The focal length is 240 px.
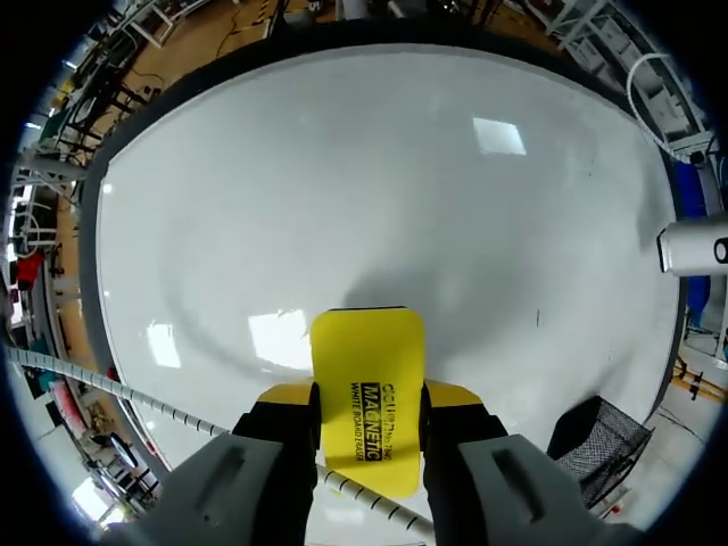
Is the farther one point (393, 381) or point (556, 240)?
point (556, 240)

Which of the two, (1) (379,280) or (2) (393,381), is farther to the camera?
(1) (379,280)

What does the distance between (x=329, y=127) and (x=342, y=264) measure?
0.305 feet

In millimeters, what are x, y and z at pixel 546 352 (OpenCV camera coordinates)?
(138, 57, 144)

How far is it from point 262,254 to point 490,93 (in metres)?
0.212

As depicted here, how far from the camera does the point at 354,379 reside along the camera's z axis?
0.090m

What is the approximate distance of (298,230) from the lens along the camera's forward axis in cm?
14.2

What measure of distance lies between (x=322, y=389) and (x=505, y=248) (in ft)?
0.448

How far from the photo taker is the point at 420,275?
0.142 meters

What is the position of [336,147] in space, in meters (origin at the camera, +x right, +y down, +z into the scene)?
(-0.022, -0.085, 0.137)

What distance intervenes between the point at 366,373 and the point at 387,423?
25mm

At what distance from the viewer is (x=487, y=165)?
136mm

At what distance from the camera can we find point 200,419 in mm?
151

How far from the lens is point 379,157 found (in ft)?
0.450

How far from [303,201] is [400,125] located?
0.082m

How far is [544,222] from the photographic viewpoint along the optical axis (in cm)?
13.7

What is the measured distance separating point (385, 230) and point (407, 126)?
7.4cm

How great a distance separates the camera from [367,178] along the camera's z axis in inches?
5.45

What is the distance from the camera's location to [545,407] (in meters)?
0.148

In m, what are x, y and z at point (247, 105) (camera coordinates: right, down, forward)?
(-0.097, -0.137, 0.134)
